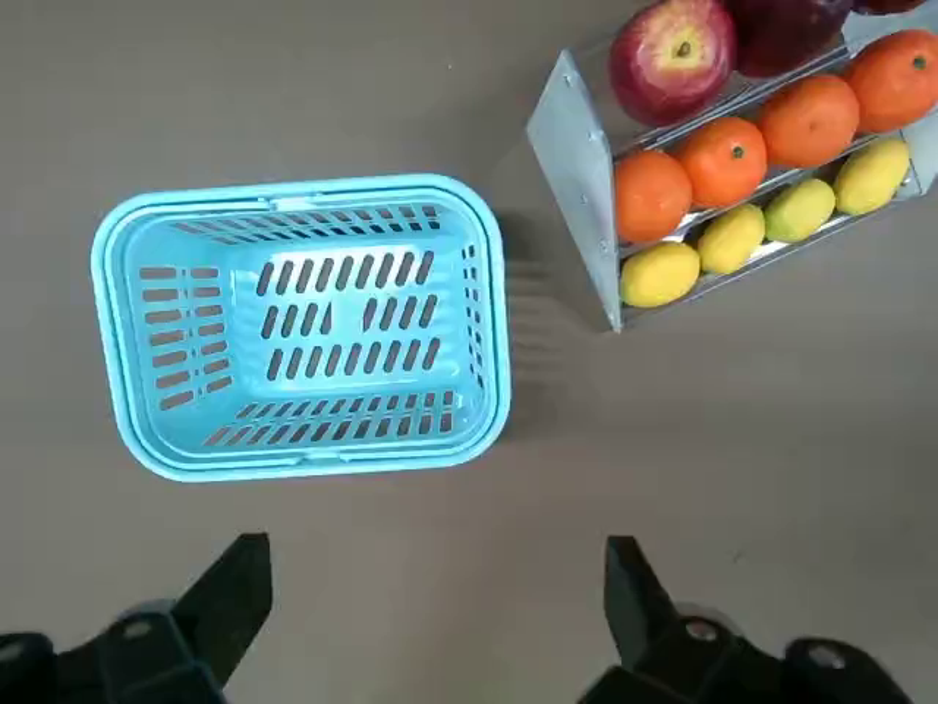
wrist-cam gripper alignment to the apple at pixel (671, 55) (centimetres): right by 12.9; up by 21.4
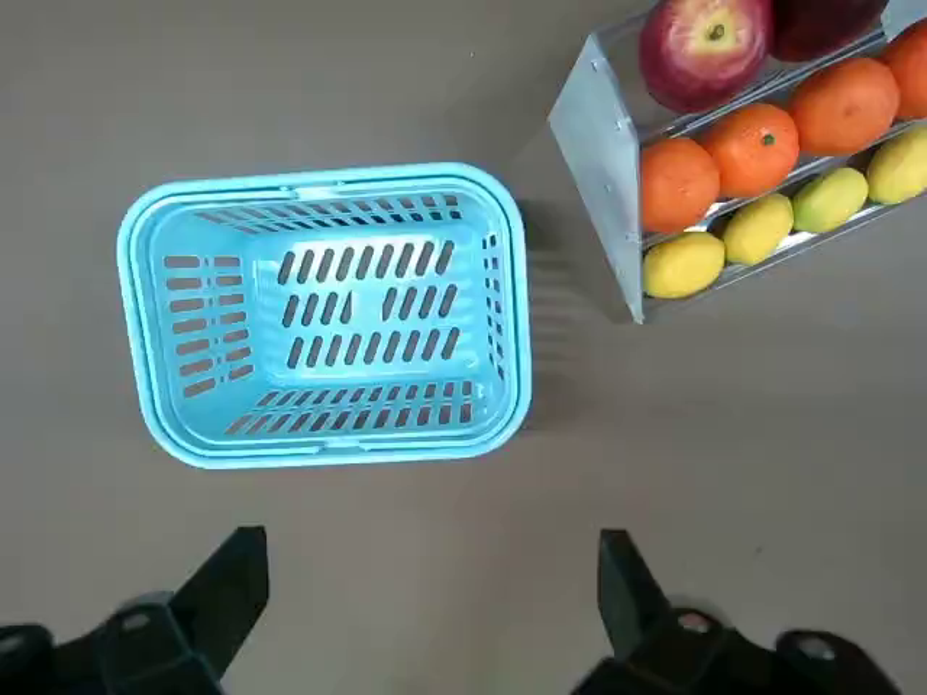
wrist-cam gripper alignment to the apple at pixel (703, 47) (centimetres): right by 14.8; up by 21.3
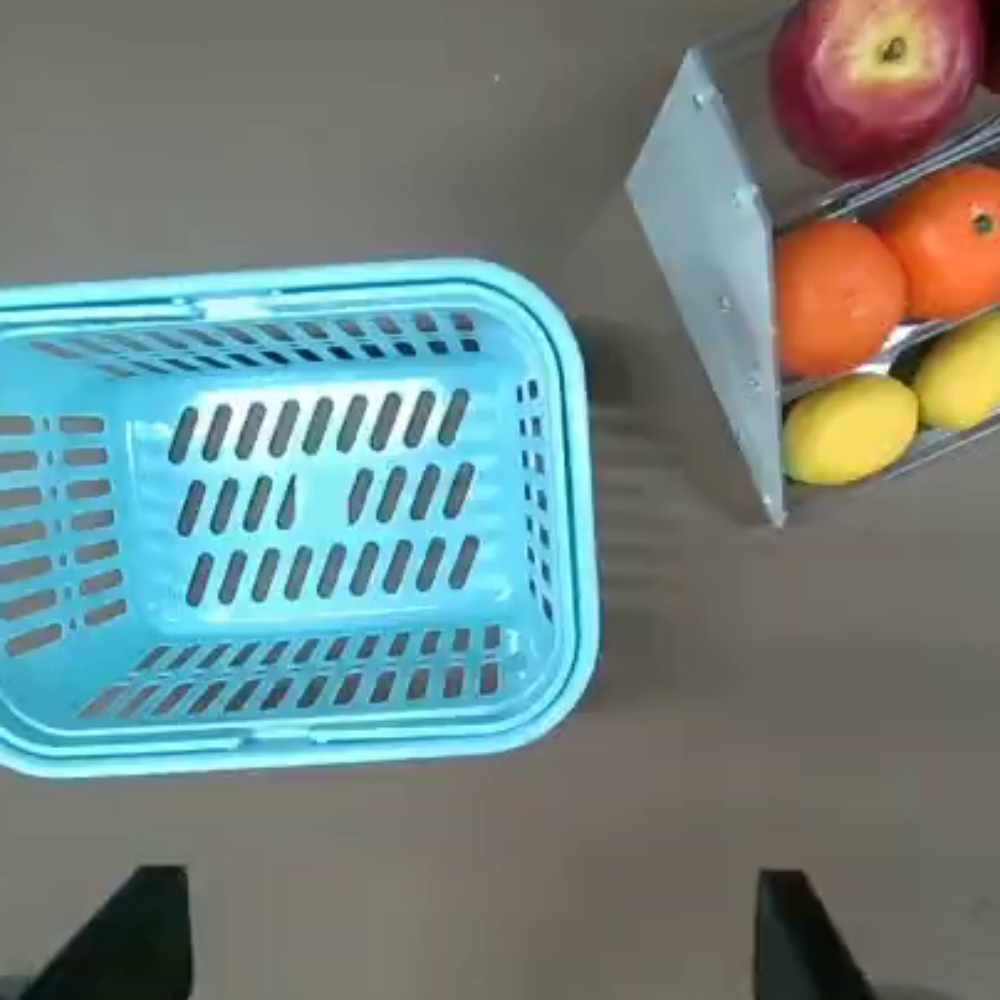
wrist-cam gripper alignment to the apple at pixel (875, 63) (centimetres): right by 13.2; up by 21.2
